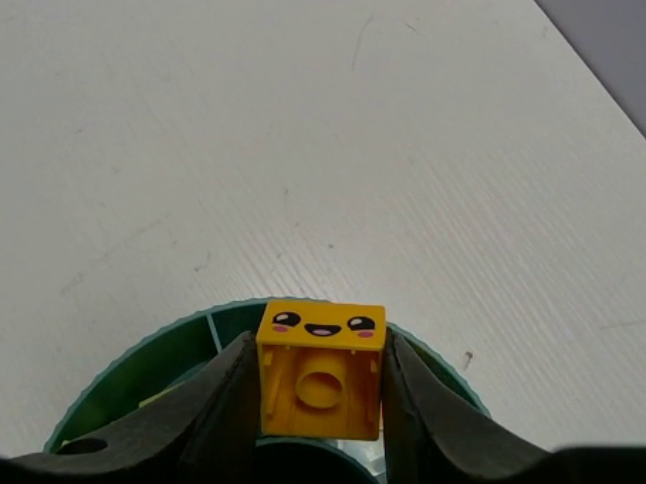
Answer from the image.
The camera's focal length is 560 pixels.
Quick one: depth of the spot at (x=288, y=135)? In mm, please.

307 millimeters

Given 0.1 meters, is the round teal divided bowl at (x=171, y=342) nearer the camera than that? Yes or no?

No

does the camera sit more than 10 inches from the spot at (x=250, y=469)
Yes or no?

No

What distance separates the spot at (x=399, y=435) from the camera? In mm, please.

95 millimeters

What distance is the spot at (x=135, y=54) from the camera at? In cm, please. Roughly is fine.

32 centimeters

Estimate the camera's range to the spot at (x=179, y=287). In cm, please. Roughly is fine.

27 centimeters

